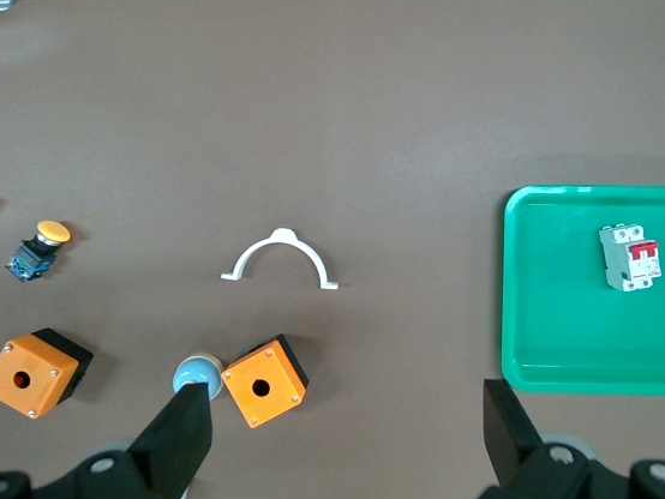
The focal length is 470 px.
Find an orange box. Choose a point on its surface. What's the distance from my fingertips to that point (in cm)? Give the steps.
Where the fingertips would meet: pixel (346, 389), depth ≈ 16.4 cm
Orange box: pixel (267, 380), depth ≈ 55.7 cm
Ahead = object depth − fingertip depth = 55.7 − 16.4 = 39.3 cm
Right of the fingertips ≈ -12.2 cm
Down from the fingertips ≈ 13.4 cm
Straight-line distance = √(ahead² + right² + down²) = √(39.3² + (-12.2)² + 13.4²) = 43.3 cm
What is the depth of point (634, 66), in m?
0.595
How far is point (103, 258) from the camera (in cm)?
62.3
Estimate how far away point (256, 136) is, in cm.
61.2
